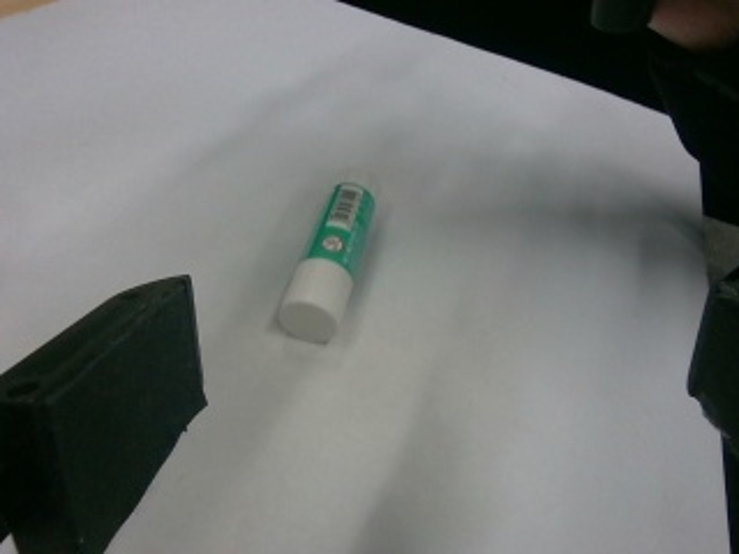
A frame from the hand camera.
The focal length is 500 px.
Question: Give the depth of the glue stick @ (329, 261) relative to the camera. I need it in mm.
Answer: I'd say 214 mm.

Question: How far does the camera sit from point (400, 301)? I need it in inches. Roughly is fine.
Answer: Somewhere near 9 in.

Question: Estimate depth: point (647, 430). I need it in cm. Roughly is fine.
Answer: 21 cm.

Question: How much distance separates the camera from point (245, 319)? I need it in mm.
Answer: Point (245, 319) sits about 220 mm away.

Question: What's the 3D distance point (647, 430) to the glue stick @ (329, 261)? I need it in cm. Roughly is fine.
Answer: Approximately 15 cm.

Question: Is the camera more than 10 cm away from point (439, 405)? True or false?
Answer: True.

